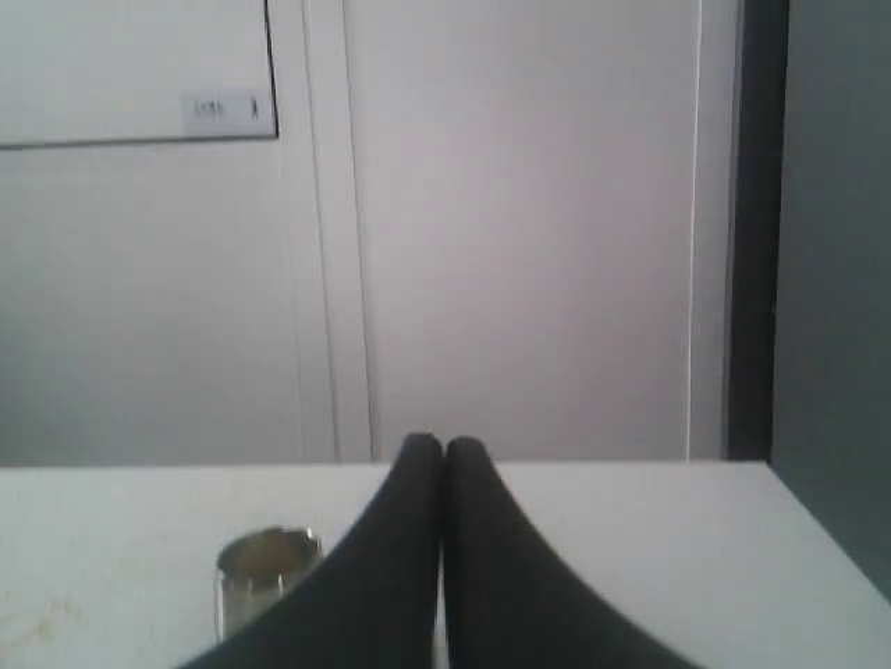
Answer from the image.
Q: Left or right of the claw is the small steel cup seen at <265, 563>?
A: left
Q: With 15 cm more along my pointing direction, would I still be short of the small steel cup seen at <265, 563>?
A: yes
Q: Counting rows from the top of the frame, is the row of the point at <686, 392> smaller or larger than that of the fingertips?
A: smaller
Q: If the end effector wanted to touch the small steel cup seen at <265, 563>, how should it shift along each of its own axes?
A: left 12.2 cm, down 27.0 cm and forward 29.3 cm
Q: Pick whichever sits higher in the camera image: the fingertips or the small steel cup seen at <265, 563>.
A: the fingertips
